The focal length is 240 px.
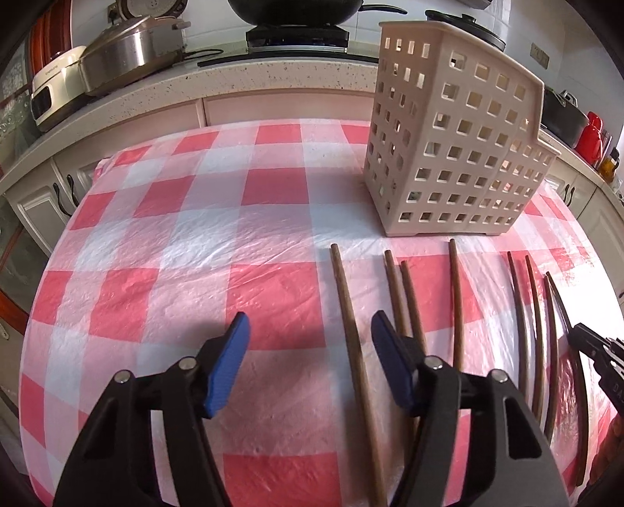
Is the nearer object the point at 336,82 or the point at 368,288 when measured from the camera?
the point at 368,288

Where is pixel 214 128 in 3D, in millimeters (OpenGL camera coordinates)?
(-141, 188, -296)

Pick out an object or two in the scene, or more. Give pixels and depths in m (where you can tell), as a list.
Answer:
- basket (452, 148): 0.115 m
- rice cooker (132, 58)

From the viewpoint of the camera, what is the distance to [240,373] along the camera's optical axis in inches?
4.41

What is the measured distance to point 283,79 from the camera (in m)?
0.245

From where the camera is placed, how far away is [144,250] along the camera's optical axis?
0.520 ft

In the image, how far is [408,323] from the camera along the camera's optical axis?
0.434 ft

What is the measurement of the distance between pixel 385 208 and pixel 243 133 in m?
0.221

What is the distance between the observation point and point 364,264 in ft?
0.520

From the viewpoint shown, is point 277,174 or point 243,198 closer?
point 243,198

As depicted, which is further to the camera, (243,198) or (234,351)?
(243,198)

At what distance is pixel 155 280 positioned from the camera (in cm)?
14.3

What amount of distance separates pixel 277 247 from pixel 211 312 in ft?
0.205

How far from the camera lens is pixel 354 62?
0.243 meters

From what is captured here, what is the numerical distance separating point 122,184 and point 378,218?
0.952 ft

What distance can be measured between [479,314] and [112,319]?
0.257m

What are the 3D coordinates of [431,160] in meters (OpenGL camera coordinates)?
(0.069, 0.055, -0.118)

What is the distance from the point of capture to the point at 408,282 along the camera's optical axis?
0.147 m
